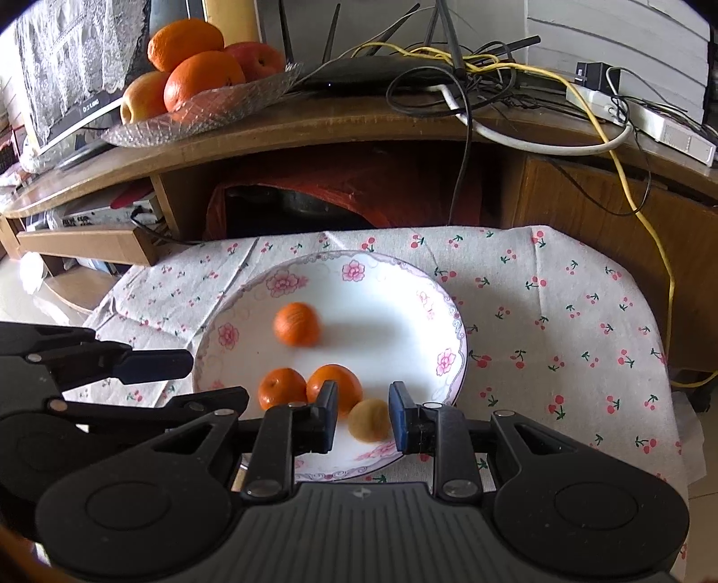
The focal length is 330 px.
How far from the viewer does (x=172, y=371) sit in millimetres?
174

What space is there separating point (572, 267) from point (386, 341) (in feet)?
0.578

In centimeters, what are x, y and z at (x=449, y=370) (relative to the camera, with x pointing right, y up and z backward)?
(5.3, -3.5, -19.4)

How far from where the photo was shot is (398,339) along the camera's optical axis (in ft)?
0.787

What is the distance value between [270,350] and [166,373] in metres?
0.090

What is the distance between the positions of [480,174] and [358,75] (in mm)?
220

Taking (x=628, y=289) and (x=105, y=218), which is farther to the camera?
(x=105, y=218)

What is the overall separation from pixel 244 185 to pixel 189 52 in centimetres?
19.3

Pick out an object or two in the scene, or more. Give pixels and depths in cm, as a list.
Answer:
- yellowish-brown fruit (369, 420): 17.5 cm
- cherry-print cloth (561, 314): 23.7 cm
- floral plate (448, 310): 21.9 cm

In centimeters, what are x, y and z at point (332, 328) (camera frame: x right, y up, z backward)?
(-2.2, -1.3, -25.6)

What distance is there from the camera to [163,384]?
242 millimetres

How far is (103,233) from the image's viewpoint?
35.2 cm

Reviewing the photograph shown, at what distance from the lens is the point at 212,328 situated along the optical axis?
0.769 ft

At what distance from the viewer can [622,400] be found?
0.178 meters

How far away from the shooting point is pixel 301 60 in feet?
1.458

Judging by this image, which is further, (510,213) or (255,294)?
(510,213)

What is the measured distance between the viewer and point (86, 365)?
12.1cm

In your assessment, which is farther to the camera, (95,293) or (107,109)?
(95,293)
